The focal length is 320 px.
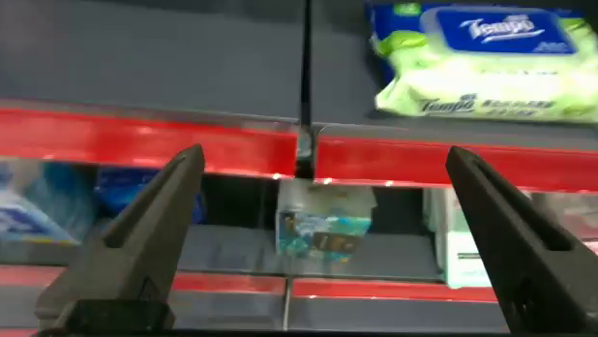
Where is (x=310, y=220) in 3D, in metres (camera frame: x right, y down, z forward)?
(0.017, 0.074, 0.457)

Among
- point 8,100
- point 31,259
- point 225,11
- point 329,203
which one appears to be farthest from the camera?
point 31,259

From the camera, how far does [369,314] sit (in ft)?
2.050

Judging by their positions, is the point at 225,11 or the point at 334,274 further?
the point at 334,274

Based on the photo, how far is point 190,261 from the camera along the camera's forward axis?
0.593m

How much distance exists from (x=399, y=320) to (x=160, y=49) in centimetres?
61.7

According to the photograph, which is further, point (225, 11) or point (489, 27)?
point (225, 11)

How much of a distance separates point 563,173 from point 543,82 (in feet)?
0.272

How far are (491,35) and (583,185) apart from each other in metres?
0.149

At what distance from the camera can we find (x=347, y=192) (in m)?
0.450

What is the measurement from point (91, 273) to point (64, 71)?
25.5cm

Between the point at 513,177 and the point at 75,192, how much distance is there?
648mm

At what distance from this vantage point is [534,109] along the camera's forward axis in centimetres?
24.5

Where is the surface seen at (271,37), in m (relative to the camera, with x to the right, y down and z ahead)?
(-0.026, -0.124, 0.303)

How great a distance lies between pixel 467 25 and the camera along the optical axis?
0.835 ft

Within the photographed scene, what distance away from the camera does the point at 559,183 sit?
267 mm

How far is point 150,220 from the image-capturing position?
0.087 m

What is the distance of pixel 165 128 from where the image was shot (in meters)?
0.237

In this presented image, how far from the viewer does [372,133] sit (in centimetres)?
24.8

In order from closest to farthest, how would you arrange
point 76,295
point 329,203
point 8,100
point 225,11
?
point 76,295 → point 8,100 → point 225,11 → point 329,203

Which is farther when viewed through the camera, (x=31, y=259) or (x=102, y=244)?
(x=31, y=259)

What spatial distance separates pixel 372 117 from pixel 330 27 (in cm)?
12.5

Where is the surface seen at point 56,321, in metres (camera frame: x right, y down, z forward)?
(-0.047, 0.030, 0.062)
